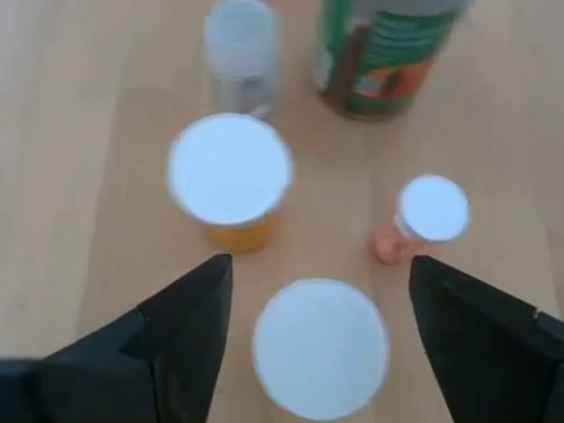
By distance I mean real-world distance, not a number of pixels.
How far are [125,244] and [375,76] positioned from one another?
0.477 ft

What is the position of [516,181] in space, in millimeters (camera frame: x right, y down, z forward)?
(125, -16, 227)

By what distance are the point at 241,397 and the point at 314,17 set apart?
0.703 ft

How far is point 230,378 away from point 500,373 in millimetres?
144

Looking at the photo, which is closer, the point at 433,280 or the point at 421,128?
the point at 433,280

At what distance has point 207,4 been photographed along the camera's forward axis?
0.836ft

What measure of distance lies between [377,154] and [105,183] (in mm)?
144

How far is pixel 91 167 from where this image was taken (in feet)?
0.726

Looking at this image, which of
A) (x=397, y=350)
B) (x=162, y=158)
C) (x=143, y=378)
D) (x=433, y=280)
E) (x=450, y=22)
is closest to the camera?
(x=143, y=378)

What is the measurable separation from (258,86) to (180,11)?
8.8 centimetres

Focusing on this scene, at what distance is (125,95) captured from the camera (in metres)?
0.234

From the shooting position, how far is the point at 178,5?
0.253 meters

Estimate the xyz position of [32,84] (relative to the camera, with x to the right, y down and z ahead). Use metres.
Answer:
(-0.137, -0.070, 0.233)

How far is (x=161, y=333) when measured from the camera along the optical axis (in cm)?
6.8

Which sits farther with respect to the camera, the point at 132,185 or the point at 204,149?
the point at 132,185

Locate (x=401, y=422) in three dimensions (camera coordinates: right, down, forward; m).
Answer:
(0.053, 0.094, 0.189)

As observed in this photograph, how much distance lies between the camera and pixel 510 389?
6.8 centimetres

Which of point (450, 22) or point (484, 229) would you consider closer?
point (450, 22)

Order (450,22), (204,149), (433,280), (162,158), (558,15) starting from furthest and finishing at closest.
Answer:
1. (558,15)
2. (162,158)
3. (450,22)
4. (204,149)
5. (433,280)

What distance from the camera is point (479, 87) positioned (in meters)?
0.243

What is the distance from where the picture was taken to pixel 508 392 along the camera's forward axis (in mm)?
68

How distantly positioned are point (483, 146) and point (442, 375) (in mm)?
177

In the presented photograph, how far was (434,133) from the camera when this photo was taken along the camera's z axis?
237mm
